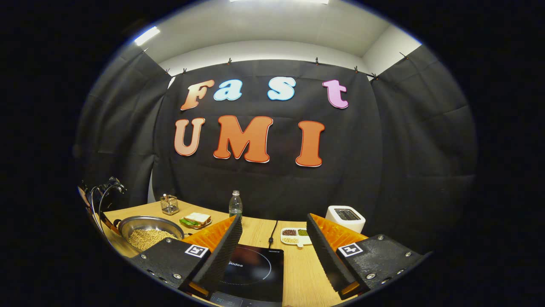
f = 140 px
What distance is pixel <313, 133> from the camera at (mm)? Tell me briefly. Pixel <313, 133> sits 719 millimetres from the camera.
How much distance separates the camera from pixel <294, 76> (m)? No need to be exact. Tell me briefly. Along the camera's viewing axis, pixel <294, 76> is 0.74 metres out.
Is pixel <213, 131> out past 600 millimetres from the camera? Yes
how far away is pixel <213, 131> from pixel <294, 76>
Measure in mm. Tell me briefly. The real-world distance between pixel <294, 76> and pixel <213, 131> is approximately 647 millimetres.
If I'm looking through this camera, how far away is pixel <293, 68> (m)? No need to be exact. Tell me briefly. From where the picture was taken, pixel <293, 68> is about 0.75 metres away.
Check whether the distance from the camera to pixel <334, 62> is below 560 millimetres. No
